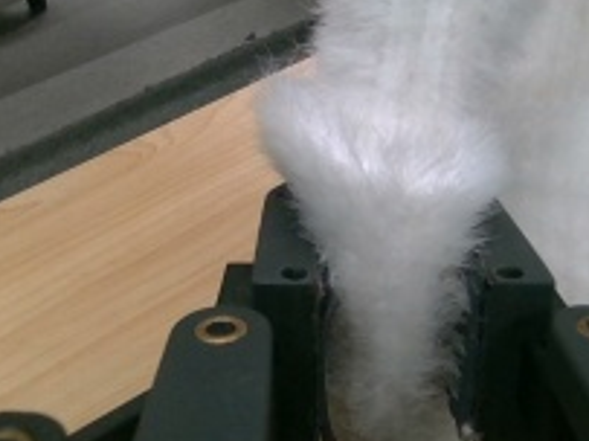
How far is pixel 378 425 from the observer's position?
0.096m

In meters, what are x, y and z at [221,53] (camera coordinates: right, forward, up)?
(-0.177, 1.532, 0.409)

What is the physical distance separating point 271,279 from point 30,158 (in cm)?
137.3

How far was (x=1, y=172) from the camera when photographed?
4.294 feet

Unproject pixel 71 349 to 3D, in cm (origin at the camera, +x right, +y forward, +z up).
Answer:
(-11.5, 33.1, -6.7)

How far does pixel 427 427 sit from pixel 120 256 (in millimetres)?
299

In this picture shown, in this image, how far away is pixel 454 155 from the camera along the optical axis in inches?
3.34

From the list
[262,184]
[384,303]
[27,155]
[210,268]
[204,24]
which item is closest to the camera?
[384,303]

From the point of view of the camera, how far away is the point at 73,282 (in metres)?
0.361

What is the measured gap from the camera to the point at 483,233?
88 mm

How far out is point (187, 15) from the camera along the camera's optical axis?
5.444 ft

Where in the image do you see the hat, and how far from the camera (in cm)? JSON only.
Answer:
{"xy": [393, 207], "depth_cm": 8.3}

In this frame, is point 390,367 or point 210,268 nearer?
point 390,367

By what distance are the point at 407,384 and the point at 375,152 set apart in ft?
0.113

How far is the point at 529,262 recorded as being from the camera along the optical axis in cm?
8.0

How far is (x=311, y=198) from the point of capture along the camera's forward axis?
8.8cm

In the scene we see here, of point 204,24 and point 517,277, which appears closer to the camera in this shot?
point 517,277

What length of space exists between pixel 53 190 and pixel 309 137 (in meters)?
0.362
